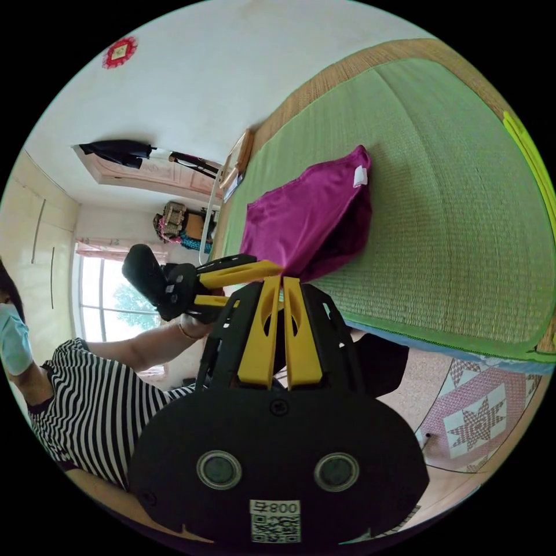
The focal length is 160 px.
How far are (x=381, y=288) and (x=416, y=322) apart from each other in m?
0.090

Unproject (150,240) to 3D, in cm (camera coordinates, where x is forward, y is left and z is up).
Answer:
(306.1, 308.8, 103.8)

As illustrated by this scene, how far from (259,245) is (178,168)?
2.169m

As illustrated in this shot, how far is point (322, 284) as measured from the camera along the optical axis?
0.393m

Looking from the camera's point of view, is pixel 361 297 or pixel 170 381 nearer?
pixel 361 297

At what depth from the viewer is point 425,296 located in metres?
0.198

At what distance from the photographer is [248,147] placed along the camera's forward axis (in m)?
0.965

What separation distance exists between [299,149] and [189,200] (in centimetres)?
286.4

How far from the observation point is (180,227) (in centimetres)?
268.2

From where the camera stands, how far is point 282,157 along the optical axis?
62.6 centimetres

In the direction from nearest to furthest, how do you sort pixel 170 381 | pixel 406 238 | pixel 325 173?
pixel 406 238
pixel 325 173
pixel 170 381

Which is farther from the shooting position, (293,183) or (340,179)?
(293,183)

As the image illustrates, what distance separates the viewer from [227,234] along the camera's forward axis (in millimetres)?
1118

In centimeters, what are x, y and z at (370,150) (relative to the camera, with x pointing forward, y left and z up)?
(28.2, -22.4, 33.0)

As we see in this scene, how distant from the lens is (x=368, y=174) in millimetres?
296

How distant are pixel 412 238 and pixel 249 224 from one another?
0.702 m

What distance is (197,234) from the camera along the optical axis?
10.145ft

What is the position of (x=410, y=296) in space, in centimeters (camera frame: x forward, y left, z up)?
(22.0, -21.8, -2.0)

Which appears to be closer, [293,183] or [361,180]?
[361,180]

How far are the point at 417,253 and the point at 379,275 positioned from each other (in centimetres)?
8.3

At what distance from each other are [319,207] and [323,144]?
0.877ft

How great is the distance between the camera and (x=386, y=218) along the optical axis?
0.265 m

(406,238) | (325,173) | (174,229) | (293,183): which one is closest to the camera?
(406,238)
